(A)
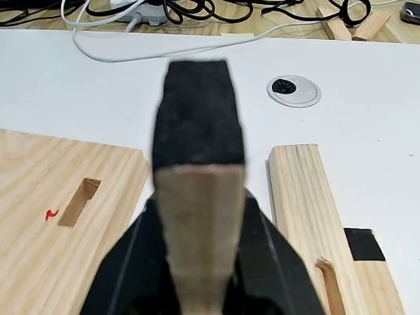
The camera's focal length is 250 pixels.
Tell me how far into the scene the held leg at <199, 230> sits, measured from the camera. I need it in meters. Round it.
0.05 meters
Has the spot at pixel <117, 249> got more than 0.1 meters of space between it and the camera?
No
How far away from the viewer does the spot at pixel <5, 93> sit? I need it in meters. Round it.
0.26 meters
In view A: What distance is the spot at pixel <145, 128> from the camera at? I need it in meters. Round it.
0.24 meters
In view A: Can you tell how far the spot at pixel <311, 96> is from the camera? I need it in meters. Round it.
0.28 meters
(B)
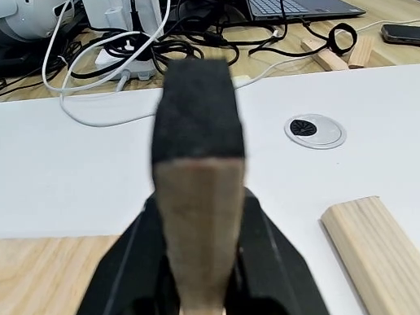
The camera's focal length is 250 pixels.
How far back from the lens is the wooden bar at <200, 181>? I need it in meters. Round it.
0.04 meters
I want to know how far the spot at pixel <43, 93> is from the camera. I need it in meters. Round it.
0.35 meters
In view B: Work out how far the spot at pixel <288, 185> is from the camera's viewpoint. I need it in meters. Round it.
0.21 meters
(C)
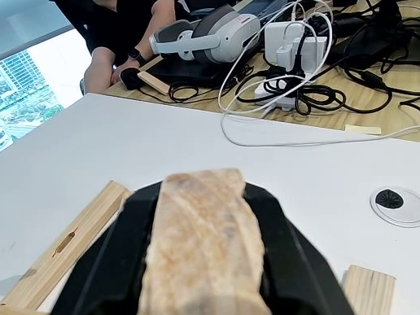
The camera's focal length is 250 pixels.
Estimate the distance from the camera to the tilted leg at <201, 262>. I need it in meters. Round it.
0.06 meters
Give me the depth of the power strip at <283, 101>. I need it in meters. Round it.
0.42 meters
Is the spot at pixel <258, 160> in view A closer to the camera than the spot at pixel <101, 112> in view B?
Yes
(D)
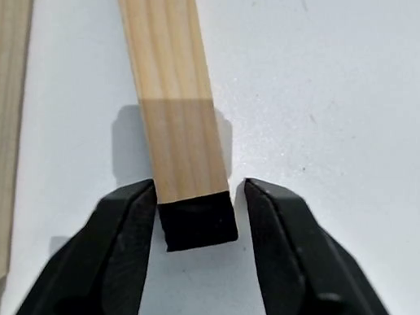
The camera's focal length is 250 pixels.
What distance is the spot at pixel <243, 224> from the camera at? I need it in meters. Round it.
0.11 meters
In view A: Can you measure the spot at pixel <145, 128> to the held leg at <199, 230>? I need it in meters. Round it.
0.20 meters
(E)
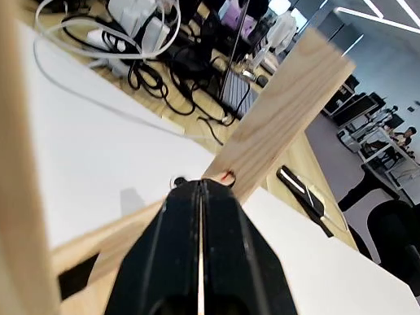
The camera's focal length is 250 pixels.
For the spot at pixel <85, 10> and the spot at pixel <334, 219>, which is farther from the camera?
The spot at pixel <334, 219>
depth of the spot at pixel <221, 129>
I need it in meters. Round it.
0.58 meters
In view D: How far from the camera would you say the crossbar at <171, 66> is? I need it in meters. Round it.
0.09 meters
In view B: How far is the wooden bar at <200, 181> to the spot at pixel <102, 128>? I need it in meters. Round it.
0.27 meters
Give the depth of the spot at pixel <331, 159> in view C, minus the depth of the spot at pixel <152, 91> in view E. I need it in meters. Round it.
-0.18 meters
